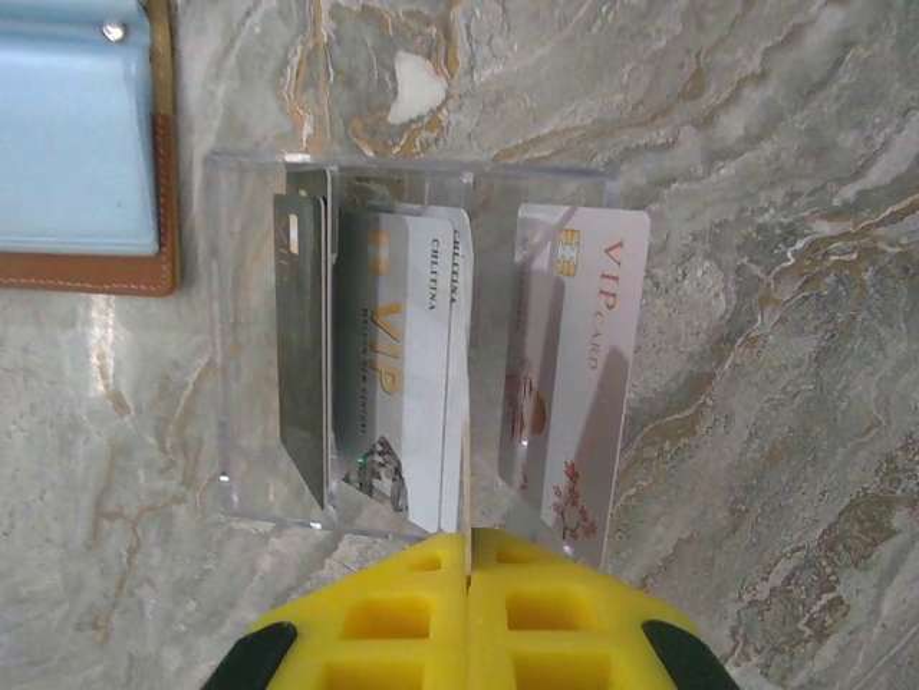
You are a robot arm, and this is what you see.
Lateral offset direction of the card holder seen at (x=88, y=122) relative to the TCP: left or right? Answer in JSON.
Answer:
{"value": "left"}
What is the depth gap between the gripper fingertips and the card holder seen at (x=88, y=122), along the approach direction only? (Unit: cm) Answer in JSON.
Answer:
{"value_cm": 10.8}
